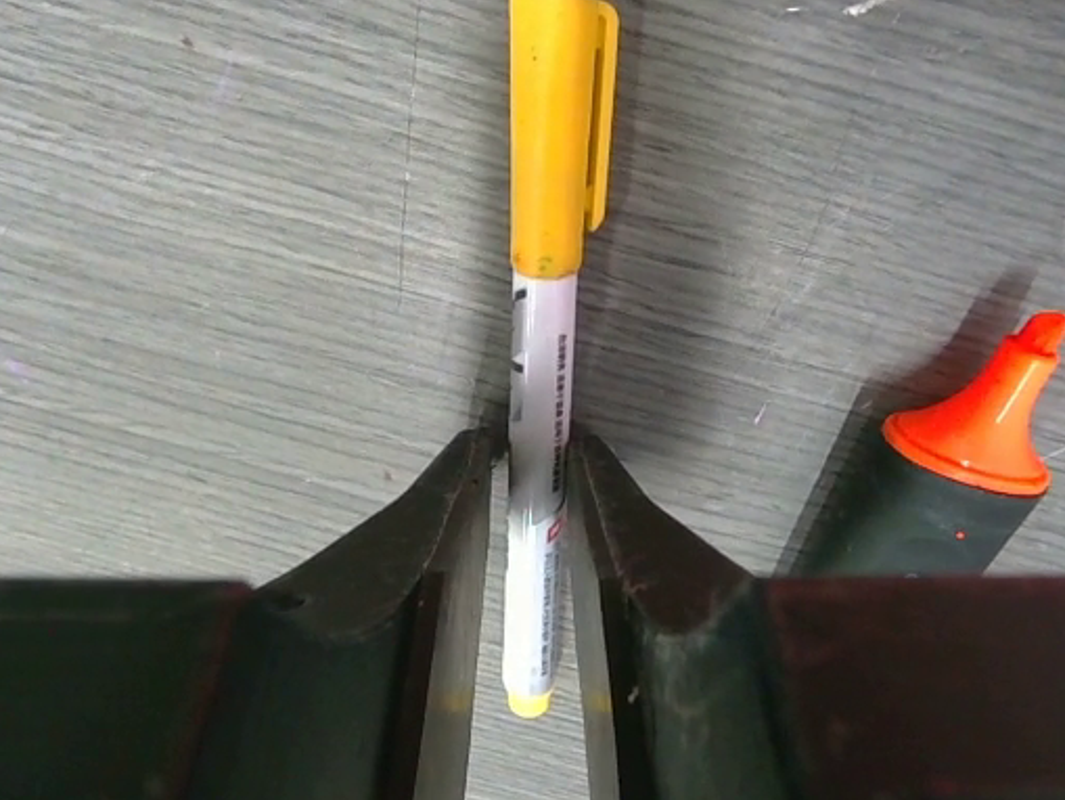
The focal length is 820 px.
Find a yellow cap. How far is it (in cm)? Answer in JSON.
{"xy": [561, 30], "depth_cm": 10.8}
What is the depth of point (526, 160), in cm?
11.7
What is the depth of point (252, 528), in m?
0.17
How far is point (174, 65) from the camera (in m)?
0.13
